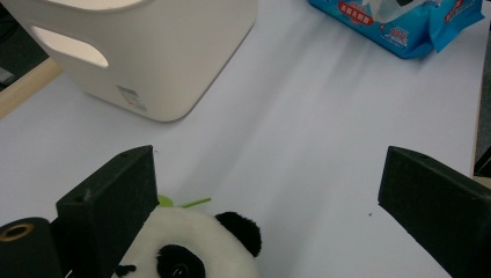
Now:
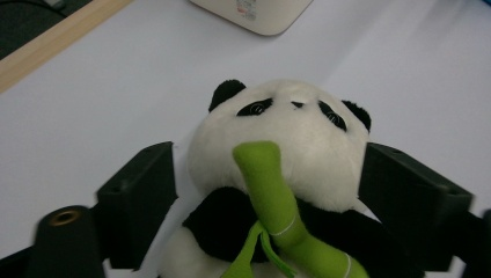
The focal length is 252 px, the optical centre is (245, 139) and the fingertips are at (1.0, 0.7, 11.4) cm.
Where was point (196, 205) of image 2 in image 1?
out of view
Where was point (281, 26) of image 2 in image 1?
[181, 110]
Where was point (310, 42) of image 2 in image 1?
[217, 121]
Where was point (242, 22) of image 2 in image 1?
[139, 112]
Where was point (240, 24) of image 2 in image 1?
[138, 113]
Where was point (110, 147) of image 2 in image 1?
out of view
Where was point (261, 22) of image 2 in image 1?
[154, 111]
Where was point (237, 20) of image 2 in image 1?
[134, 110]
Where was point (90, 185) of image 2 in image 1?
out of view
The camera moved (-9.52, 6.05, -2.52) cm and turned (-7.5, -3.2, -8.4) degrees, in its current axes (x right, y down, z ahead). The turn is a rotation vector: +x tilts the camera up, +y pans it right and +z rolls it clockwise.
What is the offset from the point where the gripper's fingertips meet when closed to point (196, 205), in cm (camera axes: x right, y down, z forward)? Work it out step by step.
In image 1: out of view, so can't triangulate
Depth ≈ 24.2 cm
Right of the camera = (x − centre x) × depth ÷ focal length = (196 − 245) × 24.2 ÷ 252 = -4.7 cm
Down from the camera = (y − centre y) × depth ÷ focal length = (205 − 139) × 24.2 ÷ 252 = 6.3 cm
From the fingertips = (right, down, depth) − fingertips = (-4.7, 6.3, 24.2) − (1.0, 0.7, 11.4) = (-5.7, 5.6, 12.8) cm
If I closed now, would that point be between the fingertips? no
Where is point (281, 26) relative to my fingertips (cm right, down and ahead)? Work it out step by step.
In image 1: (181, 110)
Lens distortion: small
Without the rotation = (181, 110) rotated by (7.5, 3.2, 8.4) degrees = (202, 68)
Shift in x = 202 − 281 = -79 px
Pixels from centre = 202 − 245 = -43 px
Depth = (focal length × move right − pixels from centre × move ahead) ÷ shift = (252 × (-9.52) − (-43) × (-2.52)) ÷ (-79) = (-2399.04 − 108.36) ÷ (-79) = -2507.4 ÷ (-79) = 31.7 cm
Right of the camera ≈ 4.6 cm
Down from the camera ≈ -14.4 cm
From the fingertips = (right, down, depth) − fingertips = (4.6, -14.4, 31.7) − (1.0, 0.7, 11.4) = (3.6, -15.1, 20.3) cm
If I closed now, would that point be between the fingertips? no
